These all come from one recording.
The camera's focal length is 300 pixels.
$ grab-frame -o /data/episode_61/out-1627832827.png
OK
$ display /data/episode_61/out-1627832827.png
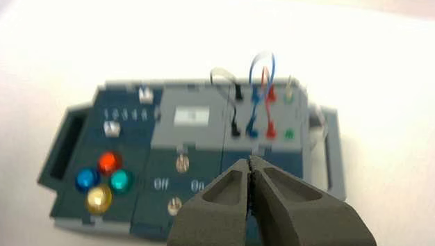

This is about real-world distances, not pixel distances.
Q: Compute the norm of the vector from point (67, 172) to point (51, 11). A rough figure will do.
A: 21 inches
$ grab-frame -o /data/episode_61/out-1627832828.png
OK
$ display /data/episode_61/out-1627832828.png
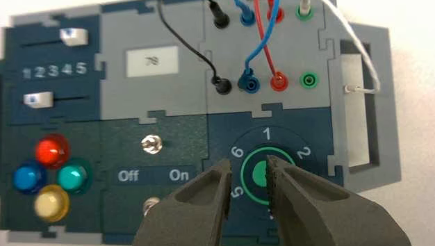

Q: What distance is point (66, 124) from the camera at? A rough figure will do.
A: 11 inches
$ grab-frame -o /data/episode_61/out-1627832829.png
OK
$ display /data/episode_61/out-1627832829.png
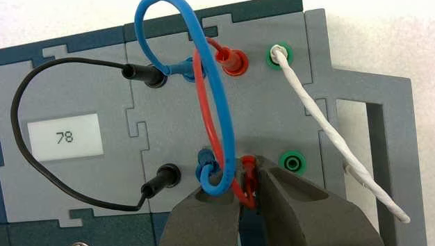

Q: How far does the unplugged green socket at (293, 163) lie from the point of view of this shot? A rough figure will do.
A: 6 inches
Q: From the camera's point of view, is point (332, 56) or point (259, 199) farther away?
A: Point (332, 56)
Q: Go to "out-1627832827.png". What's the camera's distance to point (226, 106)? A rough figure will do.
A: 16 inches
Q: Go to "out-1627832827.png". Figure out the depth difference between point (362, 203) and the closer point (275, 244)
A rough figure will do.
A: 12 inches
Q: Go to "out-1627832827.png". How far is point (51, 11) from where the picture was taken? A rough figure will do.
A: 29 inches
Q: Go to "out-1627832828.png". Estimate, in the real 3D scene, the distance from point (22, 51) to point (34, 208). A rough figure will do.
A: 6 inches
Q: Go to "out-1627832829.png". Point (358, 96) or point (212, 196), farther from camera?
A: Point (358, 96)
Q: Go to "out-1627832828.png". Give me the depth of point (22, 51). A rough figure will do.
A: 11 inches
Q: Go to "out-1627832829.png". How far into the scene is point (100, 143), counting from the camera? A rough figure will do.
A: 7 inches
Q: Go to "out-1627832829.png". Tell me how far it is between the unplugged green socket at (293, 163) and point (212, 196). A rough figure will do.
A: 3 inches
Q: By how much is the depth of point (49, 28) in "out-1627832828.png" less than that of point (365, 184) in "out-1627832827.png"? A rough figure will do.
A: 5 inches
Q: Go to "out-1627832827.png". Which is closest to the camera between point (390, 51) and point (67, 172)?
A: Point (67, 172)
